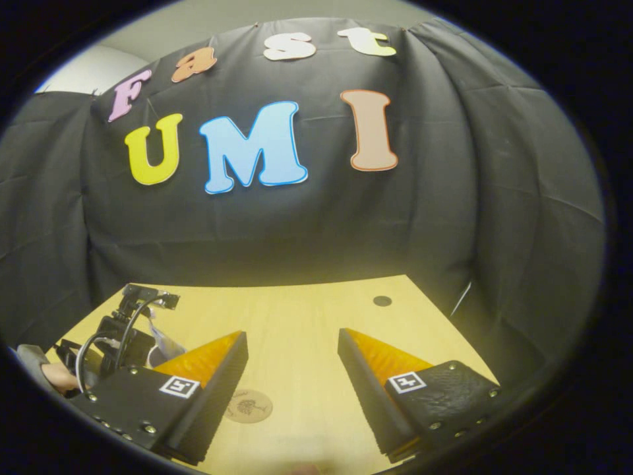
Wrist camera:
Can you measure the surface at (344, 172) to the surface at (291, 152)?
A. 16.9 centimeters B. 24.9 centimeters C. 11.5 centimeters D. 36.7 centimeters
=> A
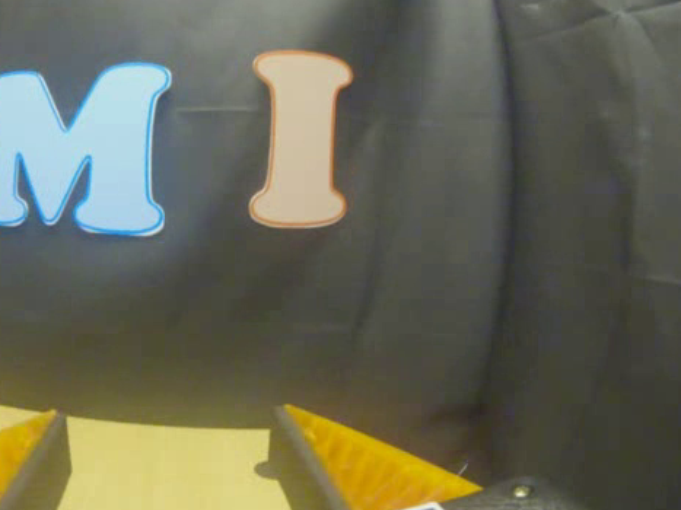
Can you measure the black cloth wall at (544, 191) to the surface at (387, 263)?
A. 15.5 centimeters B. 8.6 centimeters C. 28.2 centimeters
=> C
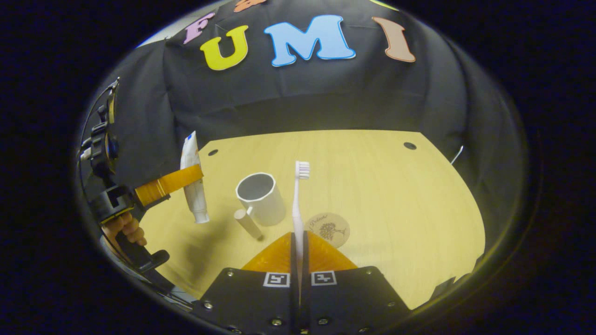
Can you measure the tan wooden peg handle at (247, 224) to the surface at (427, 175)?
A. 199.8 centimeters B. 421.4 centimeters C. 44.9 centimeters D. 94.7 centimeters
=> C
